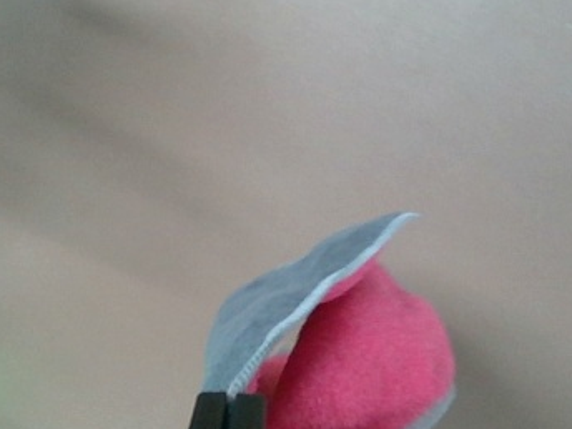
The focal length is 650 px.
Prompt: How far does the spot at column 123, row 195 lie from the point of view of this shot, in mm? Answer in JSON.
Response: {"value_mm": 641}

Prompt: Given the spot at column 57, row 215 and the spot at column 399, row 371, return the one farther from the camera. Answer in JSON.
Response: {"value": "spot at column 57, row 215"}

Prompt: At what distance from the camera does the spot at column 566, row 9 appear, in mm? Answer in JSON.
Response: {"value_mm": 506}

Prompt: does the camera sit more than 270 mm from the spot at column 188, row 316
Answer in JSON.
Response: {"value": true}

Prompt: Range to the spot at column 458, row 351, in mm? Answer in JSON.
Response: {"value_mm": 558}

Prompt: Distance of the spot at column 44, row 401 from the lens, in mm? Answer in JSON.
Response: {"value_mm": 695}

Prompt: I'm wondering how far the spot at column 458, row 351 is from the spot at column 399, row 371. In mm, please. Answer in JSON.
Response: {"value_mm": 369}

